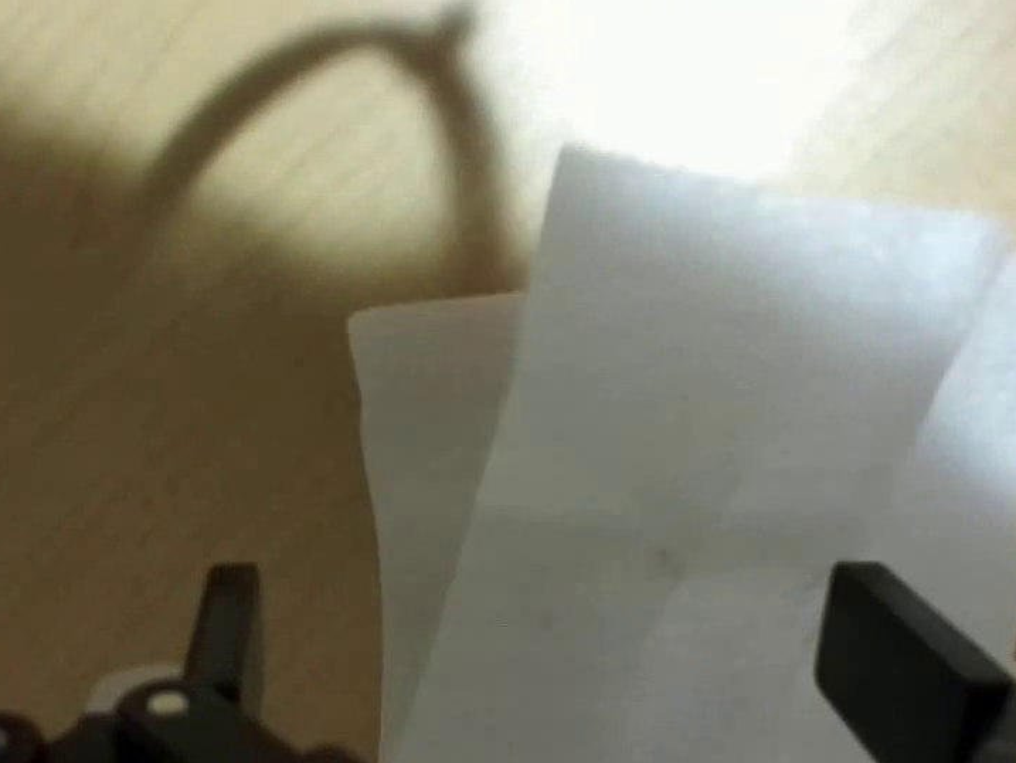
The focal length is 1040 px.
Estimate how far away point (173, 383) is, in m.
0.261
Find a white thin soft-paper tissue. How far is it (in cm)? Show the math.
Position in the image: (748, 316)
Opposite edges: (489, 458), (843, 555)
Size in the image = √((843 - 489)² + (555 - 458)²) = 367 px
Actual size ≈ 7.6 cm
Depth = focal length × actual size / size in the image = 1040 × 7.6 / 367 = 21.5 cm
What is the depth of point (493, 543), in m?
0.235
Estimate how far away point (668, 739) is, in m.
0.226
